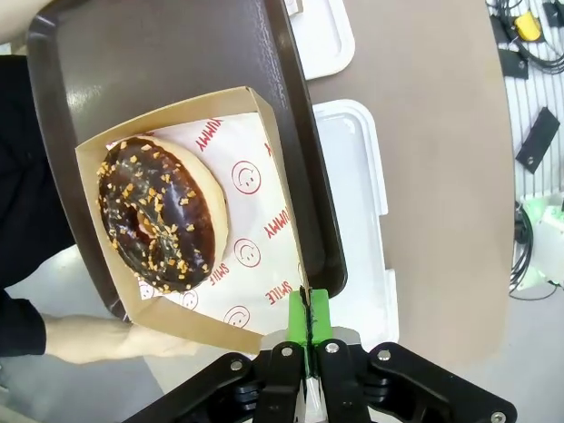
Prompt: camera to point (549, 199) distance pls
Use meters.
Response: Approx. 0.592 meters

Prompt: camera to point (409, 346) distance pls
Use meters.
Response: Approx. 0.589 meters

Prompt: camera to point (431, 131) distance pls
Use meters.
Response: Approx. 0.468 meters

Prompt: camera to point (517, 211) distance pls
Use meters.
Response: Approx. 0.609 meters

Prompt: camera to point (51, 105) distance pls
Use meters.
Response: Approx. 0.299 meters

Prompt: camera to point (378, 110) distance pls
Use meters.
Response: Approx. 0.468 meters

